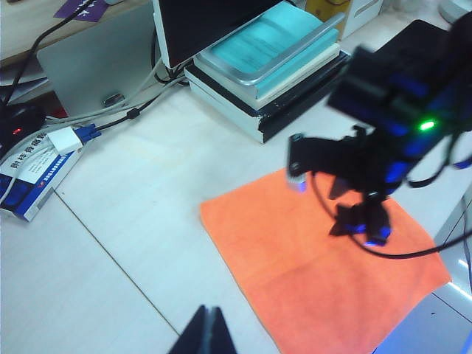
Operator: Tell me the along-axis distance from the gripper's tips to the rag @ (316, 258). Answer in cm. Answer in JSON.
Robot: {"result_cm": 31.8}
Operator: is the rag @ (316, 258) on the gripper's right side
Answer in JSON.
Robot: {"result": true}
